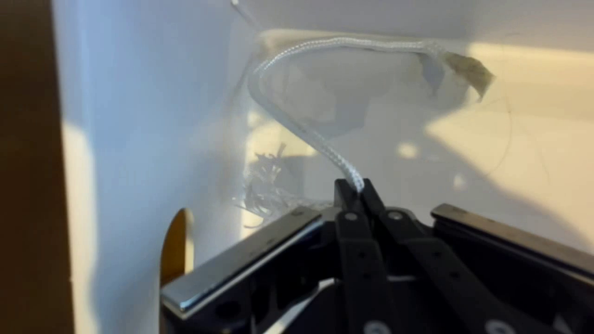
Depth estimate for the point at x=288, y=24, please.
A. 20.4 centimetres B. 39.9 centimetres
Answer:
A
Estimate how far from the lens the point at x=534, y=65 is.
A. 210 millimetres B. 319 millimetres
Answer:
A
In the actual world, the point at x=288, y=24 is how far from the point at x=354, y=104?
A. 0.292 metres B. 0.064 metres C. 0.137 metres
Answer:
B
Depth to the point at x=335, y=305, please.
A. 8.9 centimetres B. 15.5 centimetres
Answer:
A
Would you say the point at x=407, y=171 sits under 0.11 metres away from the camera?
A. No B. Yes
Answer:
A
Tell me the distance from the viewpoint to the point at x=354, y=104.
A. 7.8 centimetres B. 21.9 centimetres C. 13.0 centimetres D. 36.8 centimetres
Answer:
B
